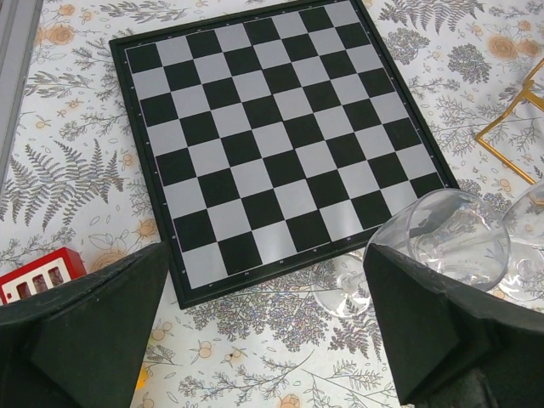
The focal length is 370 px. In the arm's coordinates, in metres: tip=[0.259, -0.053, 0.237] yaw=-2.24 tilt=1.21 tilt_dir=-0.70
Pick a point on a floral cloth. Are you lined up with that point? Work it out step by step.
Floral cloth: at (253, 350)
Spot straight below the gripper: (247, 302)
Gap right in the picture ≈ 0.007 m
Gap up in the picture ≈ -0.044 m
Picture right, in the arm's axes = (cos(yaw), sin(yaw)) = (cos(-2.24), sin(-2.24)) = (-0.620, -0.784)
Picture up, in the arm's axes = (-sin(yaw), cos(yaw)) = (0.784, -0.620)
Move = gap right · picture right + gap up · picture up = 0.007 · (-0.620, -0.784) + (-0.044) · (0.784, -0.620) = (-0.039, 0.022) m
Target = tip + move = (0.259, -0.053) + (-0.039, 0.022) = (0.220, -0.031) m
Length of the move = √((-0.039)² + 0.022²) = 0.045 m
Lined up (within 0.02 m)? 0.045 ≥ 0.02, so no
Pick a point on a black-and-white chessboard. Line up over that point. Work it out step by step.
Black-and-white chessboard: at (289, 152)
Spot straight below the gripper: (247, 302)
Gap right in the picture ≈ 0.041 m
Gap up in the picture ≈ 0.155 m
Picture right, in the arm's axes = (cos(yaw), sin(yaw)) = (cos(-2.24), sin(-2.24)) = (-0.620, -0.784)
Picture up, in the arm's axes = (-sin(yaw), cos(yaw)) = (0.784, -0.620)
Move = gap right · picture right + gap up · picture up = 0.041 · (-0.620, -0.784) + 0.155 · (0.784, -0.620) = (0.096, -0.128) m
Target = tip + move = (0.259, -0.053) + (0.096, -0.128) = (0.355, -0.181) m
Length of the move = √(0.096² + (-0.128)²) = 0.160 m
Lined up before the move (within 0.02 m)? 0.160 ≥ 0.02, so no
